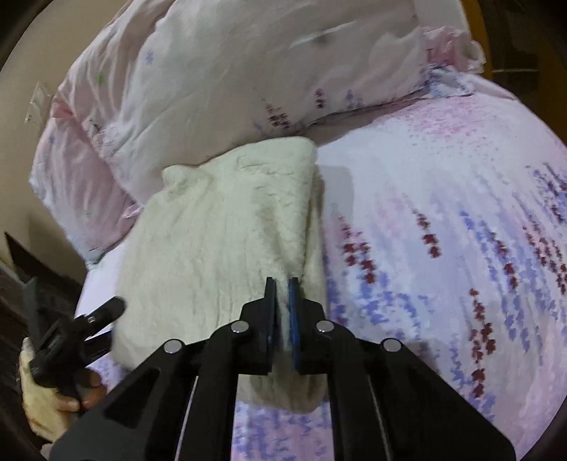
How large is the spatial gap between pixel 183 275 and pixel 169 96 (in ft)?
0.63

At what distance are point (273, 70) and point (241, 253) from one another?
0.565ft

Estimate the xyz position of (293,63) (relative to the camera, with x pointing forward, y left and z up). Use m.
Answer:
(0.162, -0.010, 0.161)

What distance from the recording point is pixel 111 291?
13.14 inches

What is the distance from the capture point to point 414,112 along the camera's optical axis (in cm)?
19.8

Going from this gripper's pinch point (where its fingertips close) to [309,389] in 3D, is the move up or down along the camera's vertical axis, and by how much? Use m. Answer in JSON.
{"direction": "down", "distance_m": 0.054}

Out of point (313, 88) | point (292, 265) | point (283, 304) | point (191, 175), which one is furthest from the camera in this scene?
point (191, 175)

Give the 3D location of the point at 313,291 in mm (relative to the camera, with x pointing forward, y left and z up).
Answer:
(130, -19, -37)

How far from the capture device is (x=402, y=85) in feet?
0.63

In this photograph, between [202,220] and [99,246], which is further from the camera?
[99,246]

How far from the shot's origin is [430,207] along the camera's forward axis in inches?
5.47

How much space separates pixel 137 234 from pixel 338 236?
0.699 feet

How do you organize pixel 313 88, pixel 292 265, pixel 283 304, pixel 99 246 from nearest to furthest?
pixel 283 304 < pixel 292 265 < pixel 313 88 < pixel 99 246

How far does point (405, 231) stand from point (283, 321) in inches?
4.22

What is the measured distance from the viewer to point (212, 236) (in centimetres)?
16.2

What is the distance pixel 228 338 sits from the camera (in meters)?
0.07

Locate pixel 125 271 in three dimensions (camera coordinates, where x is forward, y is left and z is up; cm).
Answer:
(18.2, 16.4, -4.1)

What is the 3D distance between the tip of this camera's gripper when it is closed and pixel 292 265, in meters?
0.02

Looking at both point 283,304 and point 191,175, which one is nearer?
point 283,304

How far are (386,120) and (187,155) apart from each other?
0.25 m

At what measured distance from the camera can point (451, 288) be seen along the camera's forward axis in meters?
0.10

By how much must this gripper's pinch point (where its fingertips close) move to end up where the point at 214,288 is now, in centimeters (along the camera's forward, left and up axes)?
(0.8, 4.6, -0.1)

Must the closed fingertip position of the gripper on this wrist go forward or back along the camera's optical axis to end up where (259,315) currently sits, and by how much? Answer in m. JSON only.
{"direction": "back", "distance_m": 0.041}

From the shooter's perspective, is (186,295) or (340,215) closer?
(186,295)

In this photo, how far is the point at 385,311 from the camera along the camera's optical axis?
0.395 ft

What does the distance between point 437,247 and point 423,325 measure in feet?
0.18

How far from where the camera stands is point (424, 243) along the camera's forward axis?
0.13 meters
